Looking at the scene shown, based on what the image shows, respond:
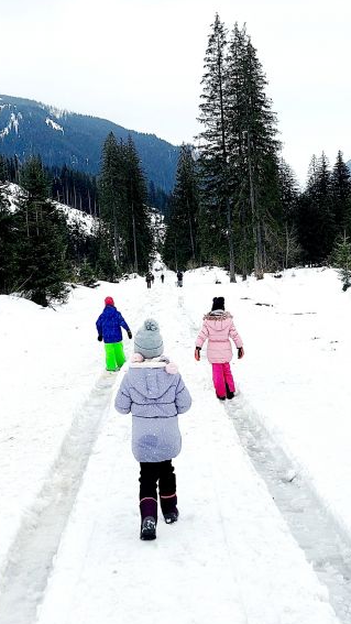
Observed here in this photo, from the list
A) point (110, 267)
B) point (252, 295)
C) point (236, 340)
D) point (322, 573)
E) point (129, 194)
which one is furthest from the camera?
point (129, 194)

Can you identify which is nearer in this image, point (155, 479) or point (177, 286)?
point (155, 479)

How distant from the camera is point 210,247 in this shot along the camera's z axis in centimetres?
3911

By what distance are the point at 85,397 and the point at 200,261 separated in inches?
2202

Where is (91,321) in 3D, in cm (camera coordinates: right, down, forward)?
(-318, 35, 2032)

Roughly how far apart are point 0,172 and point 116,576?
61.7 ft

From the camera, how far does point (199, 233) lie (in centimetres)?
5220

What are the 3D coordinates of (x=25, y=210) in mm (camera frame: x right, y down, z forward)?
(-6259, -4252, 22225)

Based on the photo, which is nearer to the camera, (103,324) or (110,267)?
(103,324)

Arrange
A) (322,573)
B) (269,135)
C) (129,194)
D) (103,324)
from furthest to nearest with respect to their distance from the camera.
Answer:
(129,194) → (269,135) → (103,324) → (322,573)

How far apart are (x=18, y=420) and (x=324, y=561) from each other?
217 inches

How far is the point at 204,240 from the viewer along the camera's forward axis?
43247mm

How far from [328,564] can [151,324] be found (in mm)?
2492

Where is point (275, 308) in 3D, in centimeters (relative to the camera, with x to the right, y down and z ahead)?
(398, -16, 2218)

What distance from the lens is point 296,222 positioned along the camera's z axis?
65.9 metres

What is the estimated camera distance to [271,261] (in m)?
47.8

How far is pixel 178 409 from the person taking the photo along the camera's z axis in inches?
201

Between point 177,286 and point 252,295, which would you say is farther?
point 177,286

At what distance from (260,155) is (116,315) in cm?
2441

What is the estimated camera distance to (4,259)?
2033 cm

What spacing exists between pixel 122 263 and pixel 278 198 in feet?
96.3

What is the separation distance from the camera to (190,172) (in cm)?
5898

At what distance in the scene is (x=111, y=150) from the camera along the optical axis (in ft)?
186
